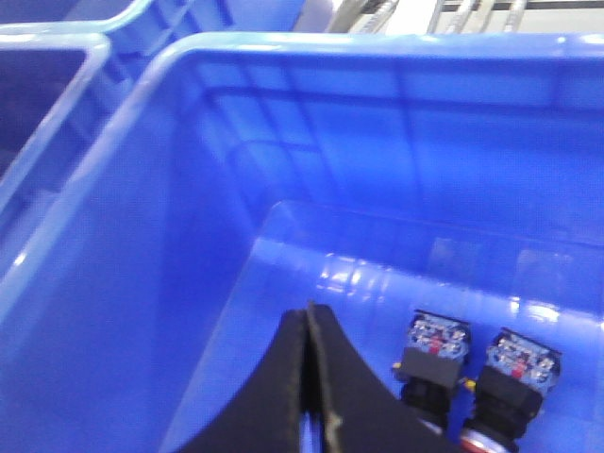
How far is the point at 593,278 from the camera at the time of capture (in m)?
0.29

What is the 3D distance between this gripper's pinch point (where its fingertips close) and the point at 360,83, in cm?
16.6

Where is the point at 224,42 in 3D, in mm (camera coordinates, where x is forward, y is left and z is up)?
(267, 43, 99)

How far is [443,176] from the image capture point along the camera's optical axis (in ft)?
0.94

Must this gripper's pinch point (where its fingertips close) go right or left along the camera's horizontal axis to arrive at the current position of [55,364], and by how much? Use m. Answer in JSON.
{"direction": "left", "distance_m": 0.126}

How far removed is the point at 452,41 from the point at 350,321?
19.4 cm

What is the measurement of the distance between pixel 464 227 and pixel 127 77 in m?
0.26

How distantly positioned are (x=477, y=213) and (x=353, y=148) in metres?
0.09

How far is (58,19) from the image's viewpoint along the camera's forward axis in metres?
0.68

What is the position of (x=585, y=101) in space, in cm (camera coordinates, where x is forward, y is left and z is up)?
(20.5, -12.5, 5.0)

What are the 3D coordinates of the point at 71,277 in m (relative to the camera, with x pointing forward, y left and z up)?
(0.238, 0.116, -0.032)

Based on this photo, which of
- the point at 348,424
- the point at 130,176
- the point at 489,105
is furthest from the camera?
the point at 130,176

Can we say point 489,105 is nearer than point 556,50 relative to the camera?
No

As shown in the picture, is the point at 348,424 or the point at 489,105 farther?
the point at 489,105

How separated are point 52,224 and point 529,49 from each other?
0.23 meters

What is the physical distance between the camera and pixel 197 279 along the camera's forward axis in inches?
12.88

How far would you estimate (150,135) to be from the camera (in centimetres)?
26.8

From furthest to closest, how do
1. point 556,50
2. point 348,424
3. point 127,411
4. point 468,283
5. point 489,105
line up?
point 468,283, point 127,411, point 489,105, point 556,50, point 348,424

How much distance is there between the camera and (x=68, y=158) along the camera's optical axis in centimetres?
28.6

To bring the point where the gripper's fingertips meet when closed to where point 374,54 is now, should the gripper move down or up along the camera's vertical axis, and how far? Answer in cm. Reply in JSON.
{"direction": "up", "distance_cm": 11.0}

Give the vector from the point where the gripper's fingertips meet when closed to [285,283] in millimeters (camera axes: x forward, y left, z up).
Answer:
(239, 13, -20)

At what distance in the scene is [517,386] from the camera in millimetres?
254

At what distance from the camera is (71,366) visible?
24.6 centimetres

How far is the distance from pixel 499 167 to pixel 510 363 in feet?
0.36

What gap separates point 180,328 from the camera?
12.54 inches

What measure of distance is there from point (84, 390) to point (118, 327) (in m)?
0.04
